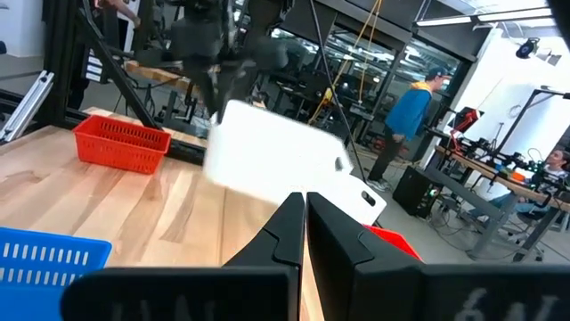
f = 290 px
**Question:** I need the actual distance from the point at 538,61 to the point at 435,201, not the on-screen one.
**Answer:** Somewhere around 8.3 feet.

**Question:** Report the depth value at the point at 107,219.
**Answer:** About 1.3 feet from the camera.

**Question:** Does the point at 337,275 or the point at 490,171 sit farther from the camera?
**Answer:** That's the point at 490,171.

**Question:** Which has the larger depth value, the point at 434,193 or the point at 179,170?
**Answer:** The more distant is the point at 434,193.

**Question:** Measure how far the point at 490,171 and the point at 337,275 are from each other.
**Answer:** 11.7 feet

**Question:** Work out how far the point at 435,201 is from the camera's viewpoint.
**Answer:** Estimated at 11.2 feet.

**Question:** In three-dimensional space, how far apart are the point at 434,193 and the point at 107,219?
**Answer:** Approximately 11.5 feet.

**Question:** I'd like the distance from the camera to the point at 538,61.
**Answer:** Estimated at 12.8 feet.

